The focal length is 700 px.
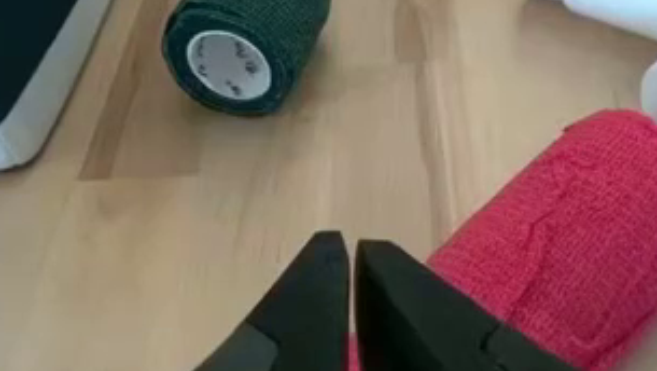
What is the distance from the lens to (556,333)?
153 millimetres

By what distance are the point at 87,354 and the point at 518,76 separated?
165mm

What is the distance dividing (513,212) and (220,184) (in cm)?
10.1

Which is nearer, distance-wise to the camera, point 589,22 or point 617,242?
point 617,242

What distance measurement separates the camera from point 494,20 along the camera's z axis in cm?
26.1

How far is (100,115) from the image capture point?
0.260 metres

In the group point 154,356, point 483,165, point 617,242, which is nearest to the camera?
point 617,242

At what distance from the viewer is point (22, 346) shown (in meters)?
0.203

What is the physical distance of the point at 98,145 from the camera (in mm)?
250

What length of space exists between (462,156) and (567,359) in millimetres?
84

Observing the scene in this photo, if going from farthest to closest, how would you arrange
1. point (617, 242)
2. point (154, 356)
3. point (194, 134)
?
point (194, 134)
point (154, 356)
point (617, 242)

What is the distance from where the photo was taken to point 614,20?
23.4 centimetres

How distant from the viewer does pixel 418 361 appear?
0.235ft

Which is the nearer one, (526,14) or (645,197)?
(645,197)

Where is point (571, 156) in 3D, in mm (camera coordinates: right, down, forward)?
(59, -7, 173)

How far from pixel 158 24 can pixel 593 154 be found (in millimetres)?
190

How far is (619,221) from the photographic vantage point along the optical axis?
163 millimetres

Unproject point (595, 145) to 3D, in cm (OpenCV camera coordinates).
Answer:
(6.5, -1.0, 17.4)

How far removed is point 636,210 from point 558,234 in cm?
2.0

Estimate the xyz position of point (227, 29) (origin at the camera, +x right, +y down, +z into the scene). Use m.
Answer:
(-0.032, -0.050, 0.217)

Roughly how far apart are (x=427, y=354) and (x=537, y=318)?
0.091 meters

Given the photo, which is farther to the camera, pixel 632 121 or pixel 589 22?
pixel 589 22

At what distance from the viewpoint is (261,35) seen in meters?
0.217
